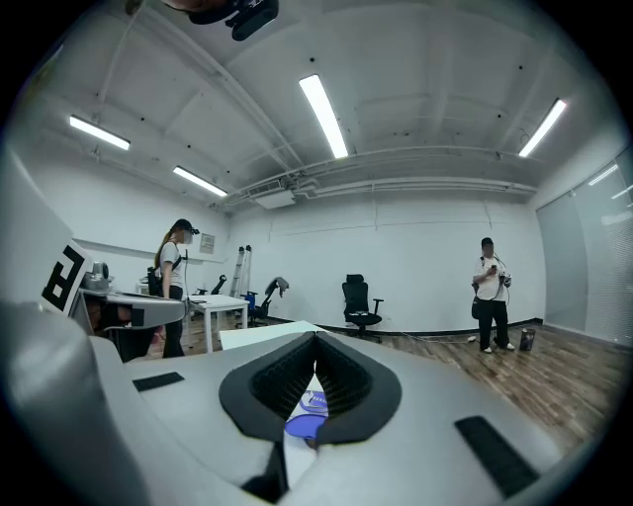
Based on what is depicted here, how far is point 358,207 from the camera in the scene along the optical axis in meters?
2.968

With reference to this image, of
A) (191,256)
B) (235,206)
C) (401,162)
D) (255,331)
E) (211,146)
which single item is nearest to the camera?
(255,331)

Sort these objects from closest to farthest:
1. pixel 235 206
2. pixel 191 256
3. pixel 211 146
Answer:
1. pixel 211 146
2. pixel 191 256
3. pixel 235 206

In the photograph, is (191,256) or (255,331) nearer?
(255,331)

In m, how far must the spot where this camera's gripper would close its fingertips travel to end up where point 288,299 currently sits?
3.281

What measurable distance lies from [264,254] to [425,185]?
12.273ft

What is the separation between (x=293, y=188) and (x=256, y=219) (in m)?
1.558

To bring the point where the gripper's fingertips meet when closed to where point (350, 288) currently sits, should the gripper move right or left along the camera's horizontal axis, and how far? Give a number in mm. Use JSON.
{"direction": "right", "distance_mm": 608}

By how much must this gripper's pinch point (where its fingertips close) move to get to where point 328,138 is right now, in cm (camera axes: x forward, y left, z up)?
(149.2, -15.8, 156.6)

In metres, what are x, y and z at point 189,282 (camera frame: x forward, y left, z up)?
(3.067, 3.213, -0.614)

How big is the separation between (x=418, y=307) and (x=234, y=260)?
454.9 centimetres

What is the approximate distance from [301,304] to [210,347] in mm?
2011

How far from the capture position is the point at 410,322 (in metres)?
2.324

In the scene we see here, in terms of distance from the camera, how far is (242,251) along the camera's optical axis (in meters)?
3.632

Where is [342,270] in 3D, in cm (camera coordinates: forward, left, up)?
(289.9, -50.5, -24.7)

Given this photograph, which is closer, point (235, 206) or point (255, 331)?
point (255, 331)

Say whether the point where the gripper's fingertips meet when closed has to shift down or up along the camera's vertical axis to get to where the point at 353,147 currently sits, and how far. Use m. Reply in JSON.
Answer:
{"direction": "up", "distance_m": 1.964}

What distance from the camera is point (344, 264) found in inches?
114.15

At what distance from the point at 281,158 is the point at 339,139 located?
134.7 cm

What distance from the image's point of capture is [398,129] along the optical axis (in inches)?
81.37

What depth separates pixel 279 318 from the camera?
3217 mm

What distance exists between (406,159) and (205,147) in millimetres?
3745

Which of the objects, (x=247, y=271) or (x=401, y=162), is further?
(x=247, y=271)

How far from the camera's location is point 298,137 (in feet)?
7.268

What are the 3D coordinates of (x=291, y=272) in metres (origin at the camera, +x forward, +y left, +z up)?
(3.272, 0.570, -0.323)

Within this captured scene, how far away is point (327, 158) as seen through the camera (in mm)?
2724

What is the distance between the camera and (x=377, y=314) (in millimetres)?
2553
